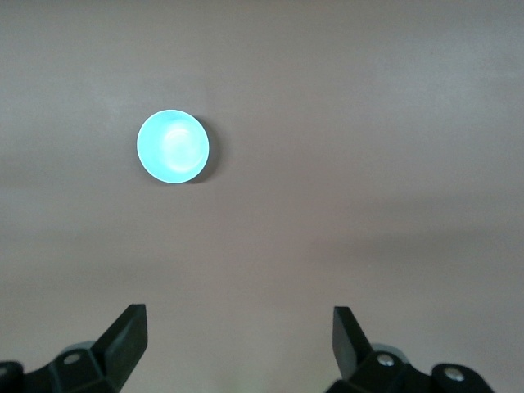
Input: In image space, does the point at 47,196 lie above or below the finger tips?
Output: In the shot, the point at 47,196 is above the finger tips.
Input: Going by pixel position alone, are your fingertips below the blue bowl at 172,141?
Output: Yes.
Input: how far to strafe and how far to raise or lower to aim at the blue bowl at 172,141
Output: Correction is 146 mm left and 113 mm up.
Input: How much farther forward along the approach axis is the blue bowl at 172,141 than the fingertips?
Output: I'd say 408 mm.
